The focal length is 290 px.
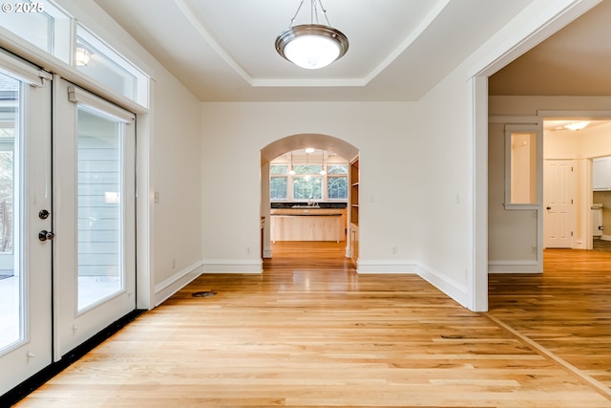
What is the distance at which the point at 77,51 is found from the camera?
7.54 feet

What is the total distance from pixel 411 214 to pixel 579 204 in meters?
5.27

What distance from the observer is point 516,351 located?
2.29 metres

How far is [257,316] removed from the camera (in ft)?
9.84

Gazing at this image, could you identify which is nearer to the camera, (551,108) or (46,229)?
(46,229)

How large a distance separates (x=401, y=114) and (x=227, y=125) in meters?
2.84

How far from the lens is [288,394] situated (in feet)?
5.86

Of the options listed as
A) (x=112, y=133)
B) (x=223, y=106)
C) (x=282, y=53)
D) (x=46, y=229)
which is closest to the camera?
(x=46, y=229)

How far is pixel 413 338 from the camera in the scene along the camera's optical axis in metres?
2.51

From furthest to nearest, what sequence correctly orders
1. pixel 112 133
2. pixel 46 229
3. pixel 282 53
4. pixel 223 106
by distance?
1. pixel 223 106
2. pixel 112 133
3. pixel 282 53
4. pixel 46 229

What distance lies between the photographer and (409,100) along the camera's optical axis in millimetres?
4715

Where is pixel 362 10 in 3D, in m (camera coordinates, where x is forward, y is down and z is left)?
(2.60, -1.73, -0.51)

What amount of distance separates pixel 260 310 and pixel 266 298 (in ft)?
1.24

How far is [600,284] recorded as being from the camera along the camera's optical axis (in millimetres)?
4121

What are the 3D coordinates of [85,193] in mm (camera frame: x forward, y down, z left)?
(2451, -88, 1848)

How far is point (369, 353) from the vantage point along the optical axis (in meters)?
2.27

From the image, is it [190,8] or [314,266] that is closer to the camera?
[190,8]

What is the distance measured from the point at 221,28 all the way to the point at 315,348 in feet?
10.1

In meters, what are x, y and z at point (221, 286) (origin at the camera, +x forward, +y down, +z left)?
(4.06, 1.14, 1.17)

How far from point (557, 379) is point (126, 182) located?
12.7 ft

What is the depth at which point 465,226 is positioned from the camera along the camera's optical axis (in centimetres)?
331

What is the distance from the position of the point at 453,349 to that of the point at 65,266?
9.95ft

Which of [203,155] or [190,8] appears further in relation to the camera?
[203,155]
